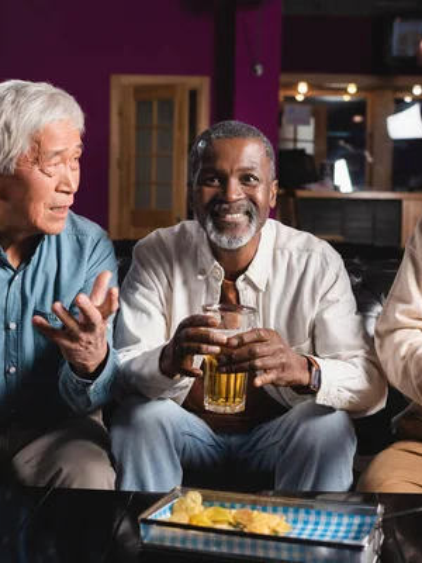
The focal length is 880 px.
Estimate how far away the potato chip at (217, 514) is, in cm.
130.3
